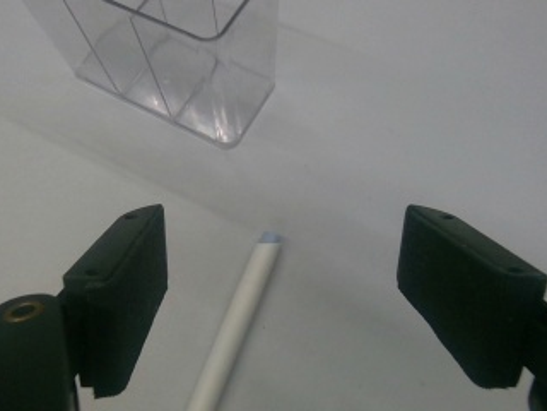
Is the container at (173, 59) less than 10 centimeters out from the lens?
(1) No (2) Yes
(1)
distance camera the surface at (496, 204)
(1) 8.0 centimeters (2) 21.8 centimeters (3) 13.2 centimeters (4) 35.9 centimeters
(2)
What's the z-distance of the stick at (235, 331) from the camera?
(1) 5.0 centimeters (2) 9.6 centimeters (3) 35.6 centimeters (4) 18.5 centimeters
(4)
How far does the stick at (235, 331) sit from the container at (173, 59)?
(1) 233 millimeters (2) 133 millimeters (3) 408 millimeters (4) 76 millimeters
(2)
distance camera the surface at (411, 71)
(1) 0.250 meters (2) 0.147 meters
(1)
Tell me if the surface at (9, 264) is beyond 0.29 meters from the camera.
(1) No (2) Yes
(1)
